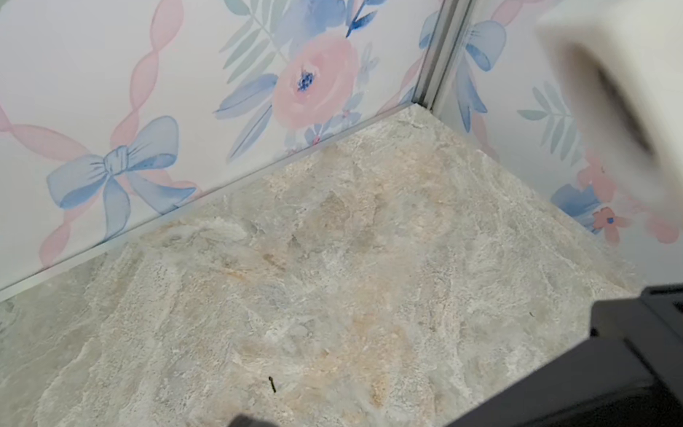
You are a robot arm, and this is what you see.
(1) Estimate the distance between the camera and pixel column 258, row 116. A rough figure will do.
Solution: Approximately 24 inches
(2) Find the distance between pixel column 236, row 186 and the camera. A rough figure will do.
Solution: Approximately 24 inches
(3) Range to pixel column 466, row 425? A rough figure will do.
Solution: Approximately 4 inches
(4) Is pixel column 313, row 160 less than 50 inches away from where the picture was taken? Return a boolean.
Solution: True
(5) Pixel column 391, row 251: more than 15 inches from the lens or not? Return a boolean.
Solution: True
(6) How far is pixel column 358, row 237 from where the picture was taken? A rough figure will do.
Solution: Approximately 23 inches
